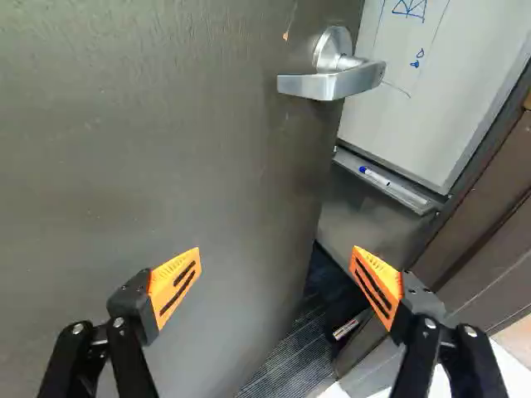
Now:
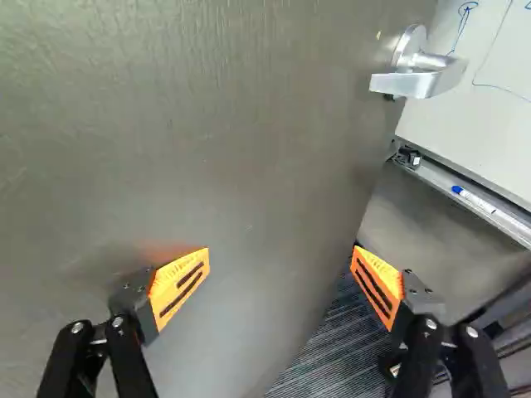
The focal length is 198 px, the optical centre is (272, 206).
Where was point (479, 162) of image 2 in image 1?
[375, 144]
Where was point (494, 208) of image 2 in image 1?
[388, 181]
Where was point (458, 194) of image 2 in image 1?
[363, 173]
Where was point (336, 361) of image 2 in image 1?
[290, 336]
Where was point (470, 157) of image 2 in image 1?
[369, 142]
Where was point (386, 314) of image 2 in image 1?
on the gripper
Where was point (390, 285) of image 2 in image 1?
on the gripper
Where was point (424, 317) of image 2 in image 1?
on the gripper
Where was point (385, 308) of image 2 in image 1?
on the gripper
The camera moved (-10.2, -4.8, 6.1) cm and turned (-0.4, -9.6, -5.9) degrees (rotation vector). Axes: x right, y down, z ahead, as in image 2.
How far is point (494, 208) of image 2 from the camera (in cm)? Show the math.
Match in image 1: (388, 181)
Lens distortion: too large to triangulate
Depth by eye ≈ 51.0 cm
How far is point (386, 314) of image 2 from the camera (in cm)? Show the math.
Match in image 1: it moves with the camera, so can't triangulate
Depth by eye ≈ 12.8 cm
